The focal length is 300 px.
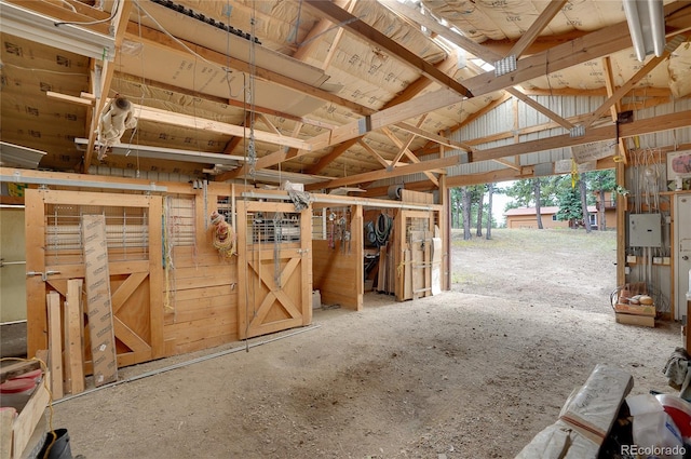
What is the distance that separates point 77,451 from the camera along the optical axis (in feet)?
7.23

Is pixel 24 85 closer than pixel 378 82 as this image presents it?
Yes

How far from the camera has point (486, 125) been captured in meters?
7.64

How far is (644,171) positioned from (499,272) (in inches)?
212

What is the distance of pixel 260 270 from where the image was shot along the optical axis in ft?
15.3

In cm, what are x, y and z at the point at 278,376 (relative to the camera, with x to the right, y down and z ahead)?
(-75, 163, 336)

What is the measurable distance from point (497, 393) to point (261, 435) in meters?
2.24

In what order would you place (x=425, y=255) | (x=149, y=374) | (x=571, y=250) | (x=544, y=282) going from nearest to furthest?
(x=149, y=374) → (x=425, y=255) → (x=544, y=282) → (x=571, y=250)

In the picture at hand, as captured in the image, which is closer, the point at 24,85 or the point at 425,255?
the point at 24,85

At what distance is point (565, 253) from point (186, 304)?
46.3ft

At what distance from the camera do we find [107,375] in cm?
322

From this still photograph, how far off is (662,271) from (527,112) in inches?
158

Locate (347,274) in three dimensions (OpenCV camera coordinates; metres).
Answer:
(0.03, 0.97, 6.48)

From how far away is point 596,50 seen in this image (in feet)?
7.41

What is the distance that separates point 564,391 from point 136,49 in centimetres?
484

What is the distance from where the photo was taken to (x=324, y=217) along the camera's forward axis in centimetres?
765

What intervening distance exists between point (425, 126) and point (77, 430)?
8.20 m

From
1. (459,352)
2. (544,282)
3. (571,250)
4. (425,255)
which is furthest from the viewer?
(571,250)

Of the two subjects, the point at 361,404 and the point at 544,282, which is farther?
the point at 544,282

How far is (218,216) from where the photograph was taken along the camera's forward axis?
4105 millimetres

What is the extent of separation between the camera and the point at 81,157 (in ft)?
19.8

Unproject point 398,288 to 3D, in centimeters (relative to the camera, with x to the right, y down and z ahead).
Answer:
(123, 137, 699)

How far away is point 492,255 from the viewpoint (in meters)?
12.9
